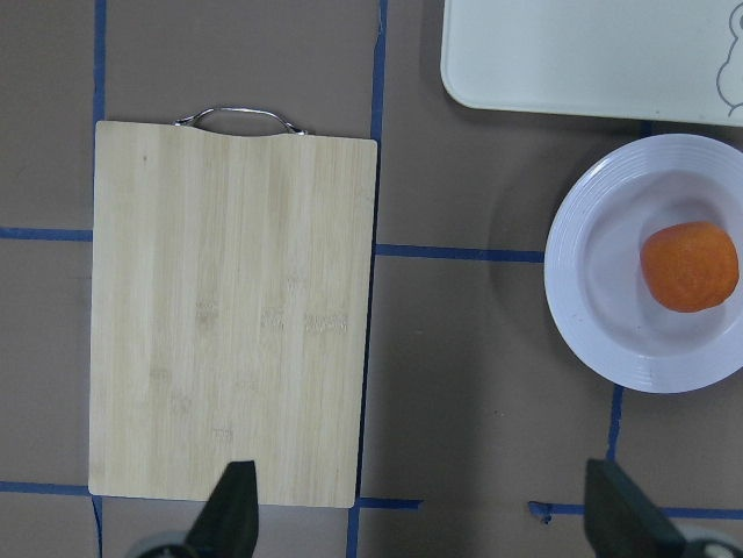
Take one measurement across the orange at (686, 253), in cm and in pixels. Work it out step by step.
Real size ~ 7.2 cm
Edges: (678, 224), (703, 308)
Size in pixels = sqrt((703 - 678)**2 + (308 - 224)**2) = 88 px
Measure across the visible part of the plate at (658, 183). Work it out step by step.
Real size ~ 21.7 cm
Edges: (643, 138), (643, 391)
Size in pixels = 391 - 138 = 253 px
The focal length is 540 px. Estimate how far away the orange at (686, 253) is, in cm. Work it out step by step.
Depth = focal length * real size / size in pixels = 540 * 7.2 / 88 = 44.2 cm
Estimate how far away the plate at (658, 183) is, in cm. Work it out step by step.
Depth = focal length * real size / size in pixels = 540 * 21.7 / 253 = 46.3 cm
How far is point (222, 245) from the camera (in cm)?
46.2
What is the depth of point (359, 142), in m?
0.46
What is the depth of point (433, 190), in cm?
47.7
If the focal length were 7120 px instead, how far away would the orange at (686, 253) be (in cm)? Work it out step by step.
Depth = focal length * real size / size in pixels = 7120 * 7.2 / 88 = 582.5 cm
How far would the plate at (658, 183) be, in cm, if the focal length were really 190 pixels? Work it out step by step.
Depth = focal length * real size / size in pixels = 190 * 21.7 / 253 = 16.3 cm
